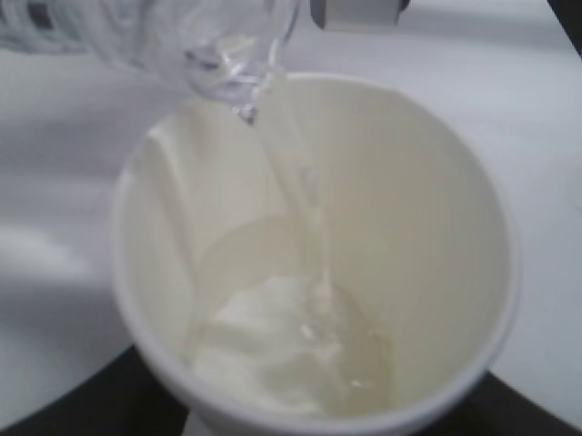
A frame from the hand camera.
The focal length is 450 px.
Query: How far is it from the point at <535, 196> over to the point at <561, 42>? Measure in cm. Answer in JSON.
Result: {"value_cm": 18.0}
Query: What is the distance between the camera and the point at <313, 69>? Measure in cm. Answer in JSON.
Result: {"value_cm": 30.2}
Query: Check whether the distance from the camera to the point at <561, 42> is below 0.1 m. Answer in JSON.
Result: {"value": false}
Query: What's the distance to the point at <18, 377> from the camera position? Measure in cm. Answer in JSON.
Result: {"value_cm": 15.7}
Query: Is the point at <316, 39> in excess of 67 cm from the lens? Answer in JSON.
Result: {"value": false}
